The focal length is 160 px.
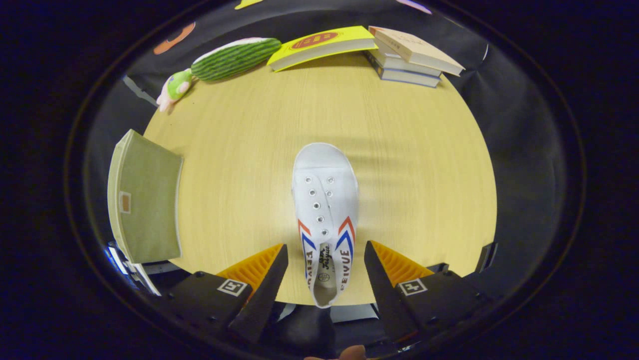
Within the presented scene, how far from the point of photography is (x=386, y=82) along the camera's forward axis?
0.300m

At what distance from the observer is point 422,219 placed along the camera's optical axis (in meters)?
0.226

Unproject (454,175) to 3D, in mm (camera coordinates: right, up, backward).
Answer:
(251, 24, -243)

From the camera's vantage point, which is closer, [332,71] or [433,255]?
[433,255]

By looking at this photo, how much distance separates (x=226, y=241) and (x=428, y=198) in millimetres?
350

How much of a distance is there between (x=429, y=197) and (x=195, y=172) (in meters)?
0.443

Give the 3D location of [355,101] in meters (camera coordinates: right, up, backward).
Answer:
(0.063, 0.195, -0.284)

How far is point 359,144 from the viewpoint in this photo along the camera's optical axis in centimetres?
25.9

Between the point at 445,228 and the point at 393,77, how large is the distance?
0.395 metres

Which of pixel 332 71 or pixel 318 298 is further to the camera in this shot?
pixel 332 71

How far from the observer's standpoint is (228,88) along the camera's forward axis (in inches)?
12.44

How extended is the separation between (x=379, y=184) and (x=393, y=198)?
0.033 m

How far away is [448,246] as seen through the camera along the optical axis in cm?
21.1

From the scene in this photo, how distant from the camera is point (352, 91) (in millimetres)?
292

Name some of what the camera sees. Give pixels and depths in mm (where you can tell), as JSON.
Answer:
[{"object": "white canvas shoe", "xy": [324, 220]}, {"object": "bench", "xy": [409, 165], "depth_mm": 249}, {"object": "green plush toy", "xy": [224, 62]}, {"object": "yellow book", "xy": [319, 46]}, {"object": "olive fabric storage box", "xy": [145, 205]}]

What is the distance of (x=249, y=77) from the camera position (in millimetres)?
321

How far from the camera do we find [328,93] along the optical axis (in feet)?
0.958
